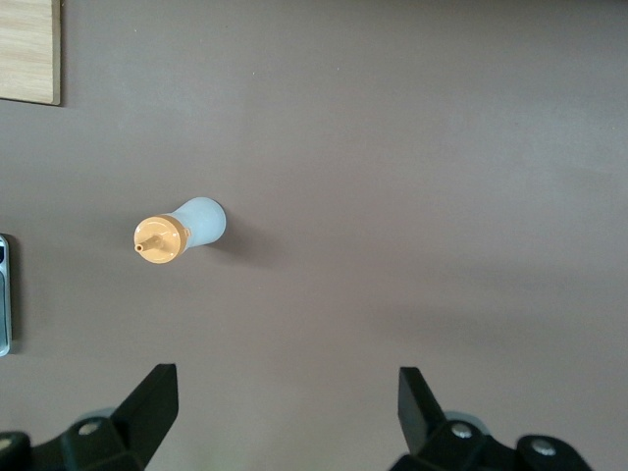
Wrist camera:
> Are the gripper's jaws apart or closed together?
Apart
> Distance of the surface at <146, 238> relative to the surface at <472, 62>? No need to be exact.
The distance separating the surface at <472, 62> and the surface at <146, 238> is roughly 480mm.
> Which of these two is further from the camera: the surface at <470, 336>, the spot at <182, 232>?
Checking the surface at <470, 336> against the spot at <182, 232>, the farther from the camera turns out to be the surface at <470, 336>.
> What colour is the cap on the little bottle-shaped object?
Light orange
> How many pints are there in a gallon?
Eight
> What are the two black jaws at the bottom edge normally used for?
Gripping and picking up objects
> how far is it the spot at <182, 232> to the surface at <470, 336>
No need to be exact.
The actual distance between the spot at <182, 232> and the surface at <470, 336> is close to 457mm.
